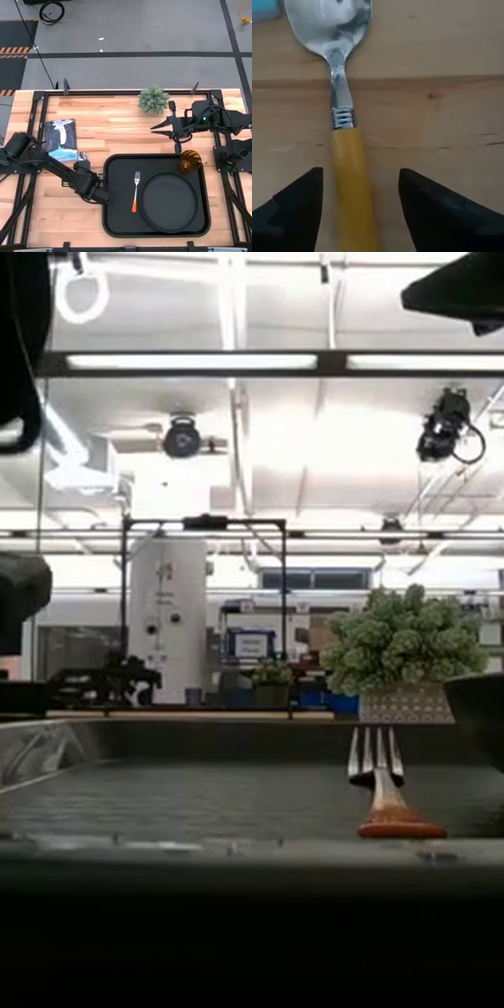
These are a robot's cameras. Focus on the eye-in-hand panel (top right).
What's the image-vertical offset of the spoon at pixel column 340, row 90 from the gripper's line in the wrist camera? Roughly is fine.
Answer: up: 4cm
Along the direction of approach, how far does the spoon at pixel column 340, row 90 lie ahead of the tips? Roughly is fine.
Answer: 1cm
Estimate the left/right move needed to align the gripper with the spoon at pixel column 340, row 90. Roughly is fine.
Answer: left: 1cm
